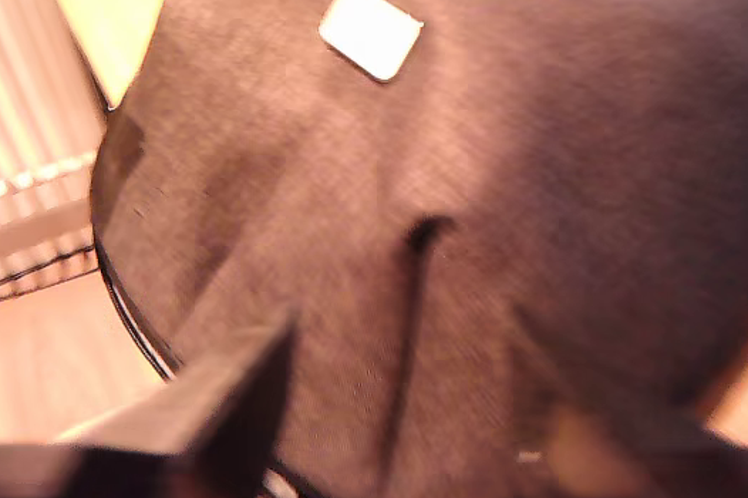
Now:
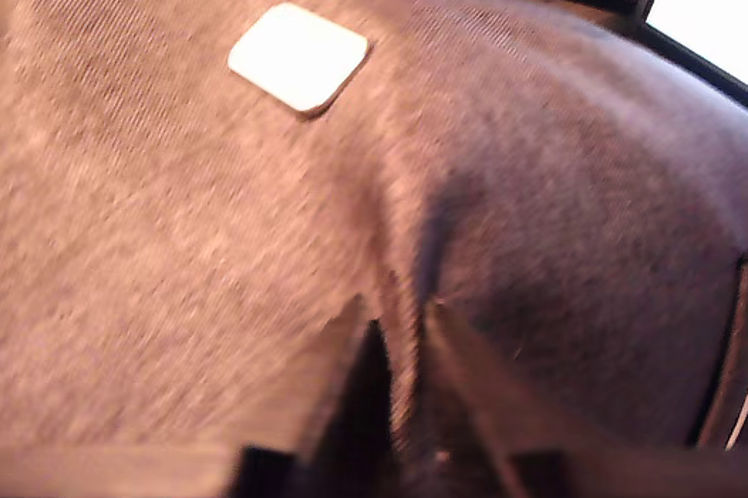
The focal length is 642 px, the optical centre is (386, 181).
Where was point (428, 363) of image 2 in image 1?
on the gripper
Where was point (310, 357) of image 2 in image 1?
on the gripper
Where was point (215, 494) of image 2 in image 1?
on the gripper
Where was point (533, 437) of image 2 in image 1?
on the gripper
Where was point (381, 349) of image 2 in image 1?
on the gripper
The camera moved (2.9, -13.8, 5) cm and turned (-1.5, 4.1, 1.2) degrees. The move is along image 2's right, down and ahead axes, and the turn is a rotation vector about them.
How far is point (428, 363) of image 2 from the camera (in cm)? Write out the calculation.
In image 1: it moves with the camera, so can't triangulate
Estimated depth ≈ 11.0 cm
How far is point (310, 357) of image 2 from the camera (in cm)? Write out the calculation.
In image 1: it moves with the camera, so can't triangulate
Estimated depth ≈ 10.1 cm
